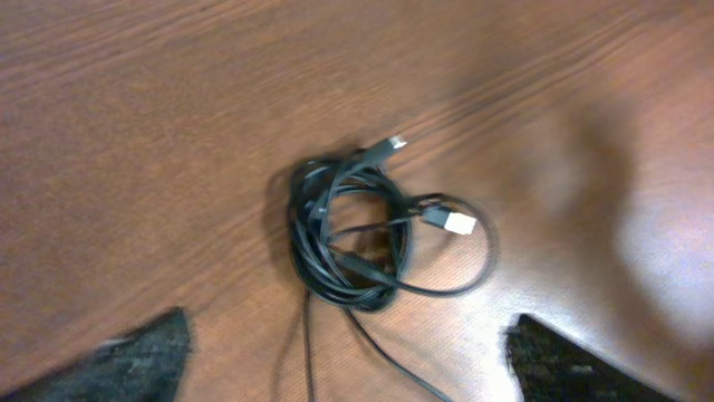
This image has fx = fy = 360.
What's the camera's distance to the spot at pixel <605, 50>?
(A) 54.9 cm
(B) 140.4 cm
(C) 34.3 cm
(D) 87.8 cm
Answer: C
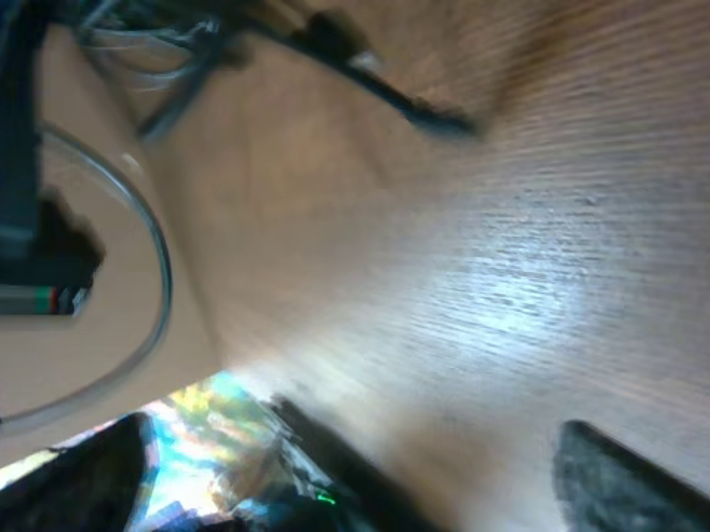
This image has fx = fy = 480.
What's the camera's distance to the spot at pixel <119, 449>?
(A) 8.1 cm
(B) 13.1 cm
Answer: A
